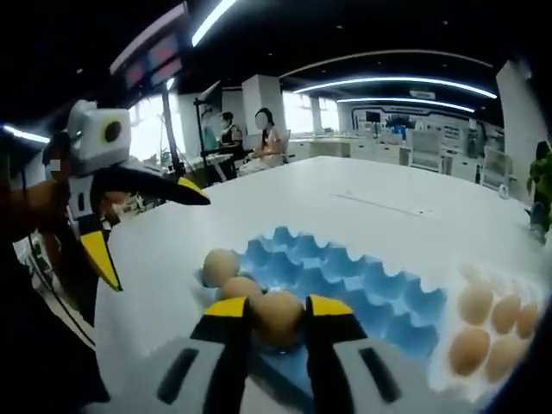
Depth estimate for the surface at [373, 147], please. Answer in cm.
Depth: 216.0 centimeters.
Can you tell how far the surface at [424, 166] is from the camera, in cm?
Maybe 166.6 centimeters.
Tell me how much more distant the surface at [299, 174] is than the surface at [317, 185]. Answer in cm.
My estimate is 15.1 centimeters.
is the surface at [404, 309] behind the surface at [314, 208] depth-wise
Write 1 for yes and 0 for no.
0
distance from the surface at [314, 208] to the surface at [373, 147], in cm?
235.2 centimeters or so.
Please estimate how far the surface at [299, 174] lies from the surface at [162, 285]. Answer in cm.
About 59.9 centimeters, straight-line.
